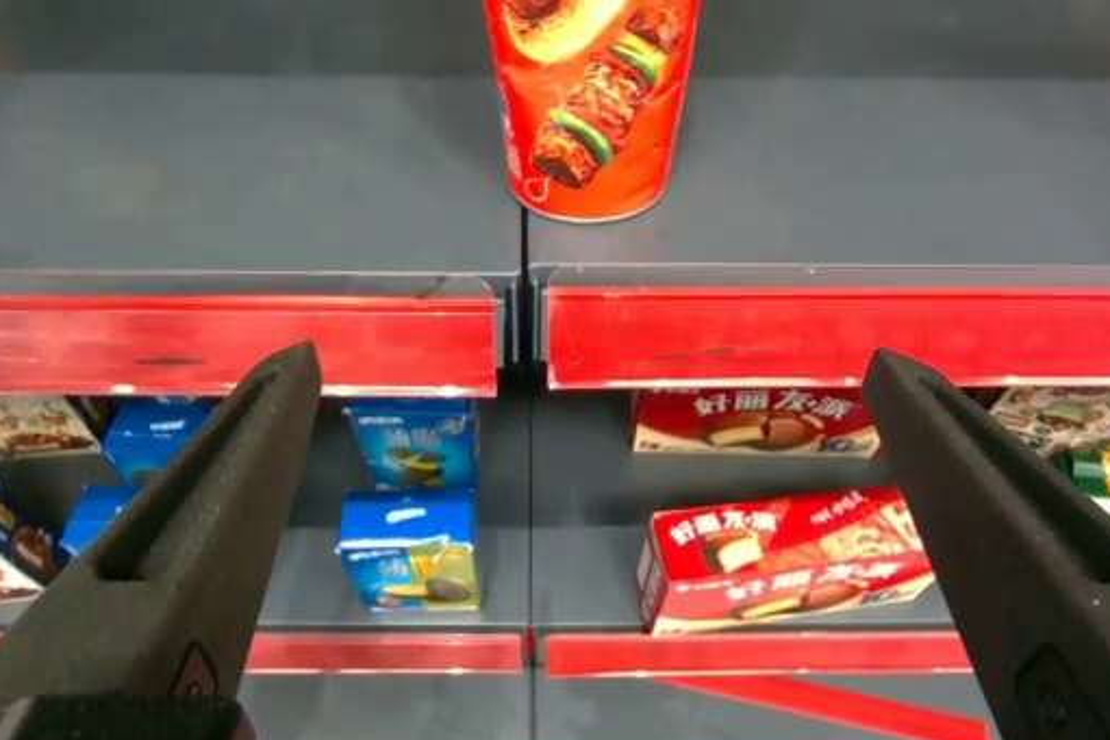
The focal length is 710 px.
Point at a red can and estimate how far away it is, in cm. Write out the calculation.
Location: (594, 98)
Edge pixels: (505, 111), (680, 111)
Span in pixels = 680 − 505 = 175 px
True span ≈ 6.1 cm
Distance from the camera = focal length × true span ÷ span in pixels = 710 × 6.1 ÷ 175 = 24.7 cm
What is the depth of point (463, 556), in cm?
46.7
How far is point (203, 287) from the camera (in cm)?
26.4
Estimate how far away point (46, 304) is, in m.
0.258
